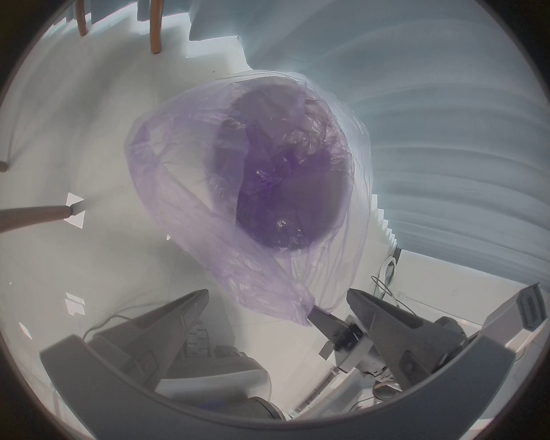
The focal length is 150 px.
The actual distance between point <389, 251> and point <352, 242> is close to 109.0 centimetres.
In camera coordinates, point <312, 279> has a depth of 61.5 centimetres.
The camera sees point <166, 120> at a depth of 24.3 centimetres.
